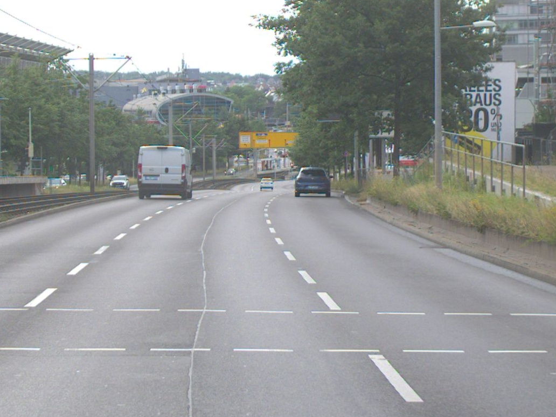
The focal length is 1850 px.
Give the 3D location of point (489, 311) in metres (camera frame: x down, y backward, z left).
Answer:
(1.09, -19.75, -2.25)

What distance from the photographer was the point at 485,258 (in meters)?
30.7

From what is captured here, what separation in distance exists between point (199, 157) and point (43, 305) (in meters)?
56.6

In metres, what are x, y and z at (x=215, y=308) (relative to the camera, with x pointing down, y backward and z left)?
(1.06, -19.66, 0.66)

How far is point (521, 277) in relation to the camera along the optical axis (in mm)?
26013

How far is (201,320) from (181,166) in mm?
58265

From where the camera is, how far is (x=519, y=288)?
2356cm

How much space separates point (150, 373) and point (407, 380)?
1.89m

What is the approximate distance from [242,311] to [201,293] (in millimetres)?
2639

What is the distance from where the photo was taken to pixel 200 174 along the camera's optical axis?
251 ft

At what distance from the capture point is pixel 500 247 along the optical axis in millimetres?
32671

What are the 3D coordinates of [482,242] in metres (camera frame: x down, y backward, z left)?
(0.61, -34.26, -3.78)

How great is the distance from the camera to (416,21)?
227 feet

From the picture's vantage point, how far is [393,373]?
13679 mm

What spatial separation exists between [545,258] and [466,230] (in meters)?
10.8

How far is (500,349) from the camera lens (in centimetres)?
1567

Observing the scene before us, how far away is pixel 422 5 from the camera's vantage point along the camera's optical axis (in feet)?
228
